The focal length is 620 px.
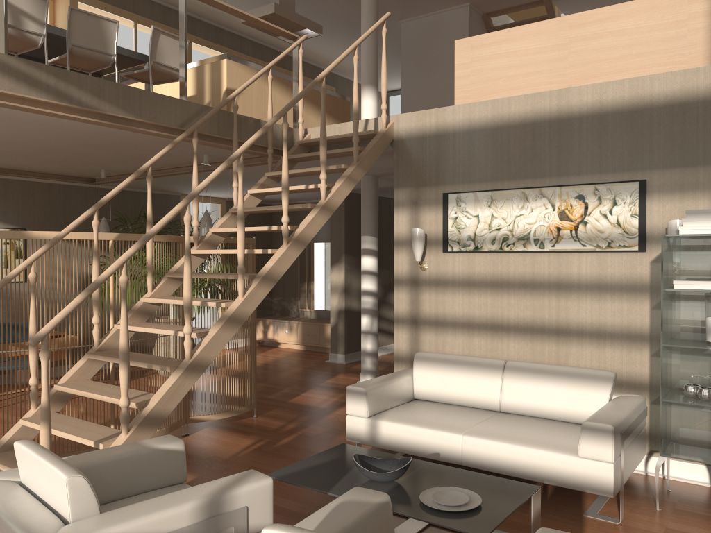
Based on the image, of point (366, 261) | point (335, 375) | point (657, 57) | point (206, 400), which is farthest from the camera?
point (335, 375)

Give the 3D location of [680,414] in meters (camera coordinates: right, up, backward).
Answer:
(2.02, -0.92, -3.82)

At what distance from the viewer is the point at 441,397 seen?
14.8 ft

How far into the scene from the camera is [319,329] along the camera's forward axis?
939 centimetres

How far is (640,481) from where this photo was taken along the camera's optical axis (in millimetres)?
4023

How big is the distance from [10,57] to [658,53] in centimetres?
426

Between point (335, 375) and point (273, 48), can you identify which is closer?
point (335, 375)

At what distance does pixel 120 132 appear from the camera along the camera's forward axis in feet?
16.4

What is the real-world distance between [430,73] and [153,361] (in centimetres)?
692

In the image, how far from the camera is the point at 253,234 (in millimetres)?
10305

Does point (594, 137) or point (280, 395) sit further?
point (280, 395)

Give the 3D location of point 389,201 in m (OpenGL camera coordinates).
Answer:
(0.51, 0.99, -9.39)

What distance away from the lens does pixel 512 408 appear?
4216 mm

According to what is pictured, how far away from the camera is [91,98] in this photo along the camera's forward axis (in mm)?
4183

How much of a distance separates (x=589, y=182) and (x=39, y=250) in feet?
12.1

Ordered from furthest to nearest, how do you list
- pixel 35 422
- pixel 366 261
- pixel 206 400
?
pixel 366 261 → pixel 206 400 → pixel 35 422

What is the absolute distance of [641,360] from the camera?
4.21 meters

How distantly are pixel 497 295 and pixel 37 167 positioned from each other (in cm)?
532

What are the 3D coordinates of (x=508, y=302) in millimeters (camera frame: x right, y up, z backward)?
(1181, -281, -4749)

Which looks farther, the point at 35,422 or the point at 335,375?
the point at 335,375

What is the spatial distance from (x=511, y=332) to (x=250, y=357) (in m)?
2.29

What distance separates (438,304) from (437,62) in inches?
207

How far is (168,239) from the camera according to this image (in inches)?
188
